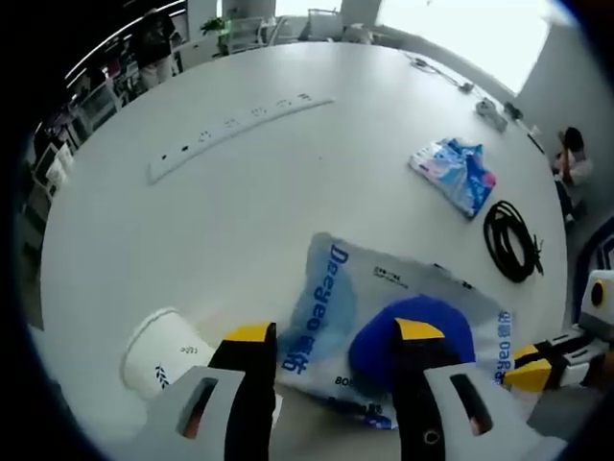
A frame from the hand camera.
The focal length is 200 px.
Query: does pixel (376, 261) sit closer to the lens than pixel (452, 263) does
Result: Yes
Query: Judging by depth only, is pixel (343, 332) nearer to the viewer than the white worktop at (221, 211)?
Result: Yes
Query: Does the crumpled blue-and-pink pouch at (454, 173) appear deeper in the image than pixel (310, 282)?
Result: Yes
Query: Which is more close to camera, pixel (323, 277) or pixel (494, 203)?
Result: Pixel (323, 277)
